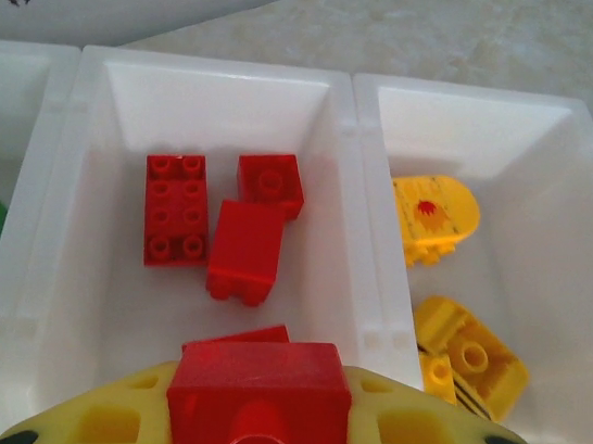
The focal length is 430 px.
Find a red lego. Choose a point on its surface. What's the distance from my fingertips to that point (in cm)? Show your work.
Where the fingertips would meet: at (259, 389), depth: about 9.4 cm
Red lego: at (257, 380), depth: about 6.9 cm
Forward = object depth - fingertip depth = 6.9 - 9.4 = -2.5 cm
Right of the fingertips: about 0.0 cm
Down from the fingertips: about -1.1 cm
Distance = sqrt(forward^2 + right^2 + down^2) = sqrt((-2.5)^2 + 0.0^2 + (-1.1)^2) = 2.7 cm
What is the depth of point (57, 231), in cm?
14.7
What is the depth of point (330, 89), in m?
0.19
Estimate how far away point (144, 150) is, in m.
0.23
